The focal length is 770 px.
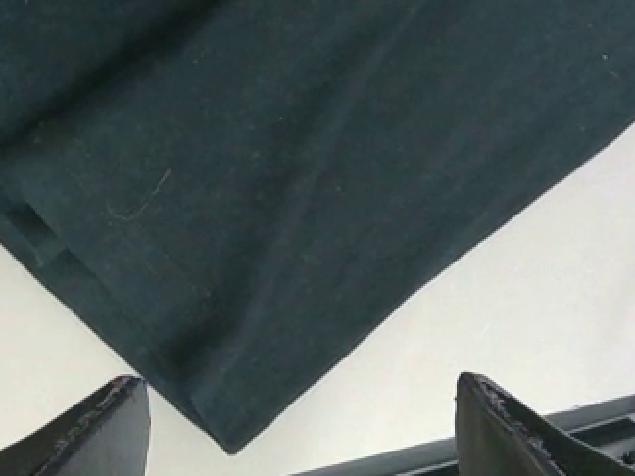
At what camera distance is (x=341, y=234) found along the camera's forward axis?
0.280 m

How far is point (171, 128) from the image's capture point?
221 millimetres

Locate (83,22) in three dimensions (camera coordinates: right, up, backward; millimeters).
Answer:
(-61, 56, -201)

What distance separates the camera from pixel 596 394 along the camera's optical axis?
45.2 cm

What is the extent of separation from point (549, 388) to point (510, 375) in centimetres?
4.1

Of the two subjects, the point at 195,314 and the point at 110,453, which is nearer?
the point at 110,453

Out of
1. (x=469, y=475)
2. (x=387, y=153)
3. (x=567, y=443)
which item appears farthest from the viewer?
(x=387, y=153)

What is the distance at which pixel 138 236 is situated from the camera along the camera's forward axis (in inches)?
9.14

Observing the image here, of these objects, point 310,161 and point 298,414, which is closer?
point 310,161

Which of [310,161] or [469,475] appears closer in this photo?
[469,475]

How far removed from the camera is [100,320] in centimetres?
24.5

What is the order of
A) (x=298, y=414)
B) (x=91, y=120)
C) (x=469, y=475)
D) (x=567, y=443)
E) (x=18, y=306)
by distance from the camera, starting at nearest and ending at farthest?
(x=567, y=443)
(x=469, y=475)
(x=91, y=120)
(x=18, y=306)
(x=298, y=414)

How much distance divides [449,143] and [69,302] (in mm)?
147

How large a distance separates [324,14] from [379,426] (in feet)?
0.668

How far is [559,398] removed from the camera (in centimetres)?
43.3

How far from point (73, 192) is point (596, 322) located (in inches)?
11.89

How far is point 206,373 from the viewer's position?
0.860 ft

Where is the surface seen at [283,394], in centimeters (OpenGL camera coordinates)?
(-1.4, -6.2, -29.7)

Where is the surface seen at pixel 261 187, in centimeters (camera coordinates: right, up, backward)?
(-1.8, 1.6, -24.8)

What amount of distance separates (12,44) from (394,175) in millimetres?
139

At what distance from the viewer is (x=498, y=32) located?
10.82 inches

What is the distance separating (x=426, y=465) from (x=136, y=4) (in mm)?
296

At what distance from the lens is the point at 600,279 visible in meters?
0.395
